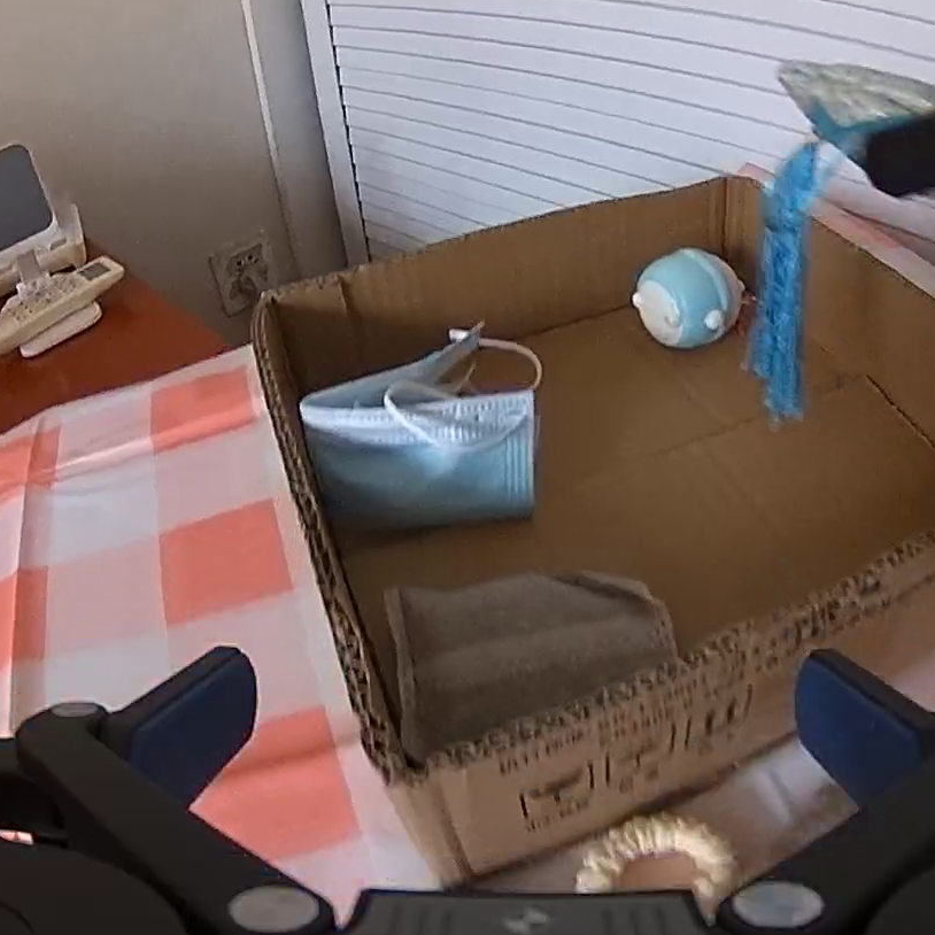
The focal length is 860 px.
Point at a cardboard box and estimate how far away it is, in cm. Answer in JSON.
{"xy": [876, 525], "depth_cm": 31.1}
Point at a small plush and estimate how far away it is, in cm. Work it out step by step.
Position in the image: (692, 292)
Endpoints: (644, 322), (735, 274)
Size in the image = sqrt((735 - 644)**2 + (322 - 274)**2) = 103 px
Actual size ~ 4.9 cm
Depth = focal length * actual size / size in the image = 860 * 4.9 / 103 = 40.9 cm
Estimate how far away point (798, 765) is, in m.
0.254
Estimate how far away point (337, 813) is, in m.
0.256
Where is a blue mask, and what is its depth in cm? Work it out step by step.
Position in the image: (404, 453)
Endpoints: (417, 360), (433, 525)
Size in the image = sqrt((433 - 417)**2 + (525 - 360)**2) = 166 px
Actual size ~ 6.1 cm
Depth = focal length * actual size / size in the image = 860 * 6.1 / 166 = 31.6 cm
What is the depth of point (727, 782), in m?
0.254
